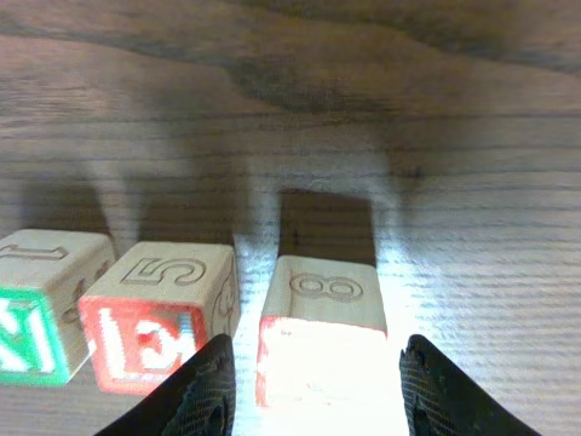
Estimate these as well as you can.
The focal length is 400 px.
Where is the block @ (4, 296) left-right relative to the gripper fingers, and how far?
left: 7.2 cm
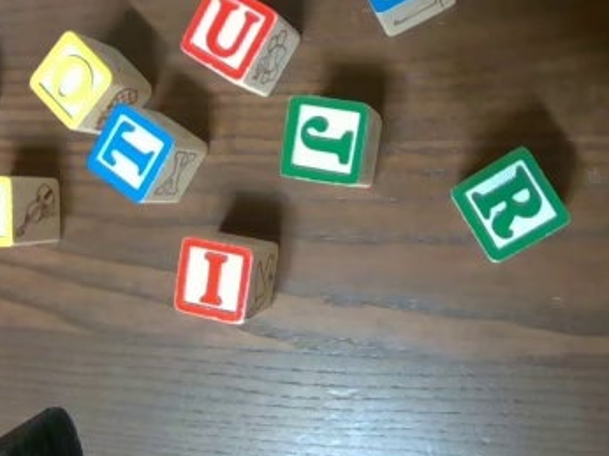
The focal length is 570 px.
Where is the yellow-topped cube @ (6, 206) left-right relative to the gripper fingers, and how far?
left: 14.3 cm
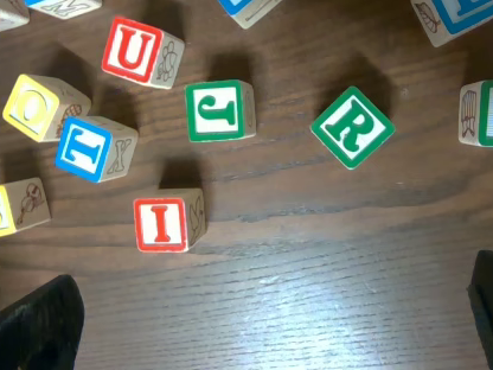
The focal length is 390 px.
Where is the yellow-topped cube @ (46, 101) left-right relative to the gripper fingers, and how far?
left: 12.2 cm
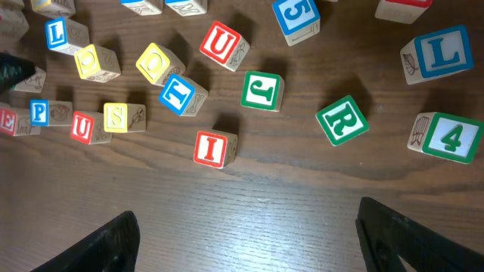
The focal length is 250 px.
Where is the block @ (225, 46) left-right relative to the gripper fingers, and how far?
left: 1.3 cm
